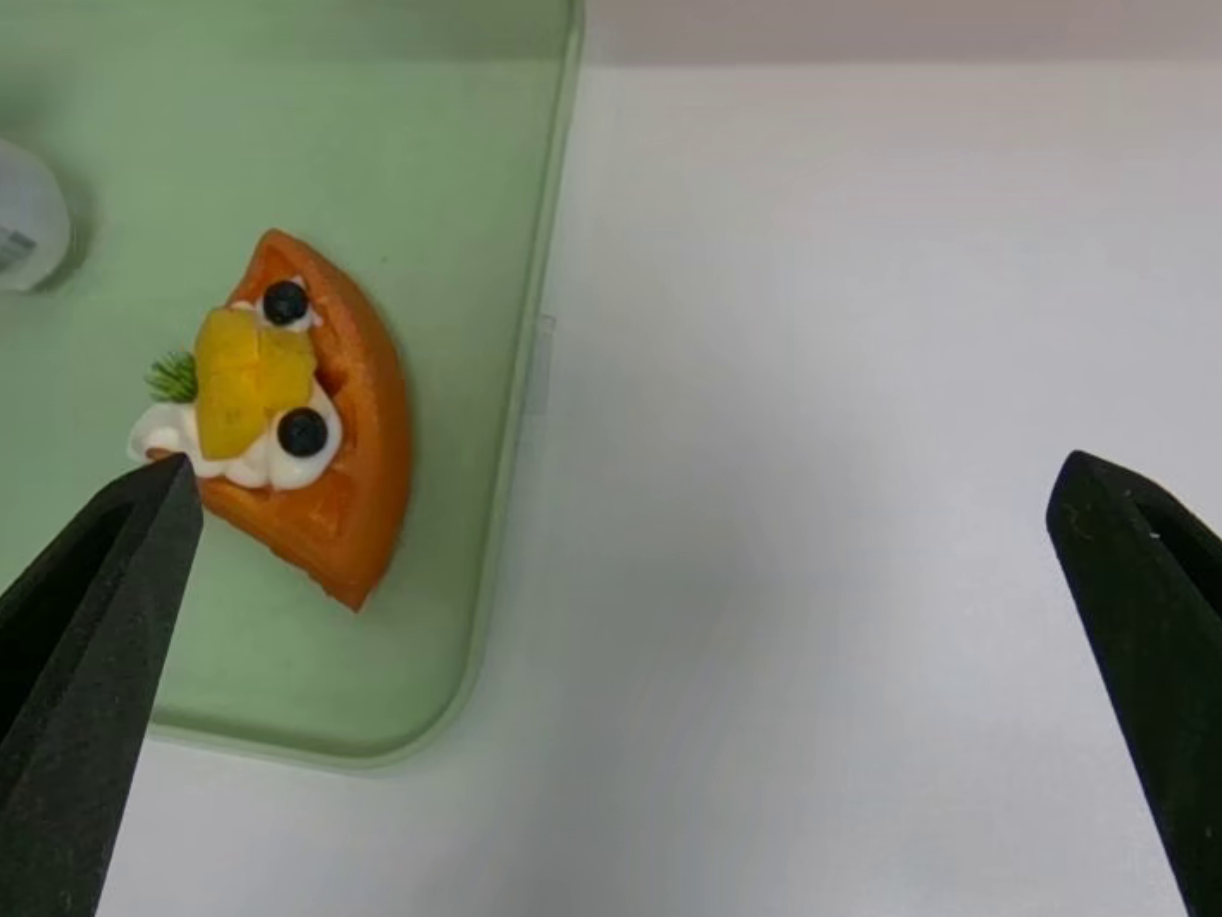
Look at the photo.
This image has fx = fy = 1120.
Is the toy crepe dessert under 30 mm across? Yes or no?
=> No
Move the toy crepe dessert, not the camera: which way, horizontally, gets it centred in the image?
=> Right
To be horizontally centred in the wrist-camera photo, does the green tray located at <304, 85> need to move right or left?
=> Right
